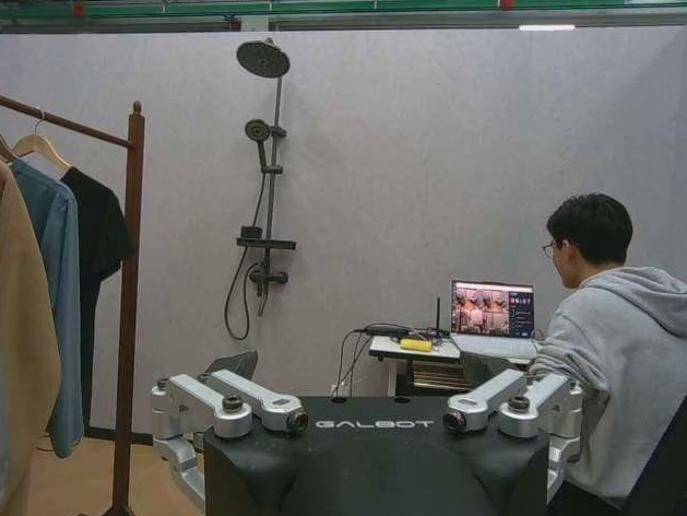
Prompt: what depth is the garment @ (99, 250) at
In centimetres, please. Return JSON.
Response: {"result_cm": 105.1}

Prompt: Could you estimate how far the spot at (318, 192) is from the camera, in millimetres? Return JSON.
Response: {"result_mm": 2115}

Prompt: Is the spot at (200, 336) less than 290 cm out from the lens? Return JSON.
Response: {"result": true}

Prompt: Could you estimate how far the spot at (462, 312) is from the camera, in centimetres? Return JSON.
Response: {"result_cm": 180.5}

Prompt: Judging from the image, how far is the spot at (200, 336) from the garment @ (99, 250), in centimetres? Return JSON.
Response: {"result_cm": 122.7}

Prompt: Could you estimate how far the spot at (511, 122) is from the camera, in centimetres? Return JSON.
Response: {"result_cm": 198.8}

